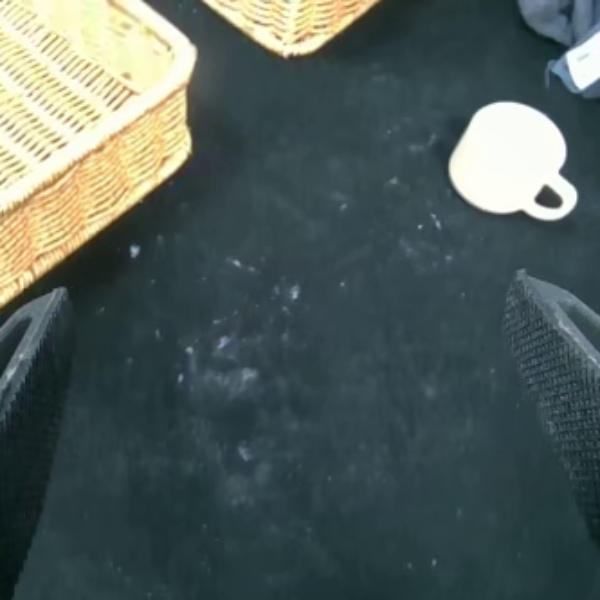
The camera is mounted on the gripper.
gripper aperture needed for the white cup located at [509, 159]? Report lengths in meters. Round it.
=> Roughly 0.06 metres
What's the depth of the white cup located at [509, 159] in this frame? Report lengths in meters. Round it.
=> Roughly 0.33 metres
